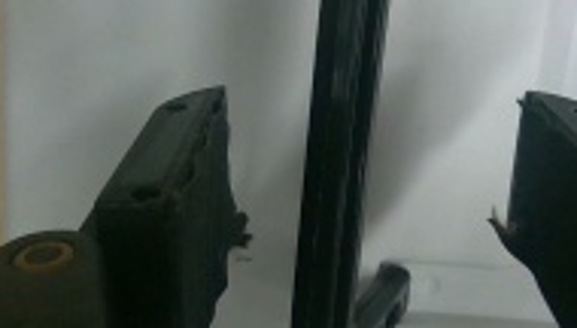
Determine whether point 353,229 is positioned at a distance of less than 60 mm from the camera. No.
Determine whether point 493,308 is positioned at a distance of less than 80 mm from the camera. No.
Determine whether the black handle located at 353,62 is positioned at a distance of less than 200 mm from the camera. Yes.
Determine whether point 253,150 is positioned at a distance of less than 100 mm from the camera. No.
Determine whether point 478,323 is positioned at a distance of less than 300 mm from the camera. Yes.
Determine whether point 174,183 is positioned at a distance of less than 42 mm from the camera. No.
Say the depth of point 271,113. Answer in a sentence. The camera sees point 271,113 at a depth of 163 mm.
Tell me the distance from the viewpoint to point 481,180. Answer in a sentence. Measured from the camera, point 481,180 is 157 mm away.
